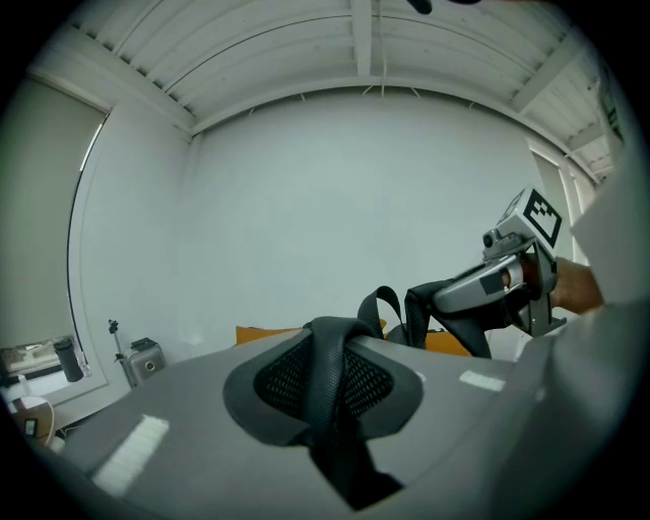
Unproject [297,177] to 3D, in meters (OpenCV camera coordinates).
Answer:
(-0.204, -0.631, 1.096)

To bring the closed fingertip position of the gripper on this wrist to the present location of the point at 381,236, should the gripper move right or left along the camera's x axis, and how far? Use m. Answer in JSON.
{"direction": "right", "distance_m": 0.385}

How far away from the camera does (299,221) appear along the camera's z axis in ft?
3.564

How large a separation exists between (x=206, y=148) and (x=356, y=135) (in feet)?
5.397

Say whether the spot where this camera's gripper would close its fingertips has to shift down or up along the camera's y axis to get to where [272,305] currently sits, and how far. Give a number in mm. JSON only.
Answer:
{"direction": "down", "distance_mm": 302}

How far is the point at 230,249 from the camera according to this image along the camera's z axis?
1.173m

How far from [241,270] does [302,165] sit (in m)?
0.976

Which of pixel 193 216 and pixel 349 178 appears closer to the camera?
pixel 349 178

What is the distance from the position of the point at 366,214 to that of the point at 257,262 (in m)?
0.879

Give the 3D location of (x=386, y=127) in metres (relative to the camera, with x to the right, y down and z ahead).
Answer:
(0.522, -1.089, 0.987)

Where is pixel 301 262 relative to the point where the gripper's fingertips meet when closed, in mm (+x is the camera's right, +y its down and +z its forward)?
(-166, -25, 968)

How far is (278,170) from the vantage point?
3.680ft

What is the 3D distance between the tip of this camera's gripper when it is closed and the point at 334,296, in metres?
0.951

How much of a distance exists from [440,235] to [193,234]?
2.139 meters

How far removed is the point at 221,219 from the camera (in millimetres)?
1193

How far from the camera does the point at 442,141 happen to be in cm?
91.3

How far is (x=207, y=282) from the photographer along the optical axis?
120.4 cm

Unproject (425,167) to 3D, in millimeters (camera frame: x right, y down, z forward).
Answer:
(779, -703, 946)

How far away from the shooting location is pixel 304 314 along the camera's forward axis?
106.6 cm

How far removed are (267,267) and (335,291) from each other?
53.7 cm

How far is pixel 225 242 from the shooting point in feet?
3.872

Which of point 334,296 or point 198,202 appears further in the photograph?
point 198,202

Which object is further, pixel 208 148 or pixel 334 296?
pixel 208 148

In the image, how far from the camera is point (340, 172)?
1.046m

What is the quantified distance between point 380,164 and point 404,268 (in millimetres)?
787
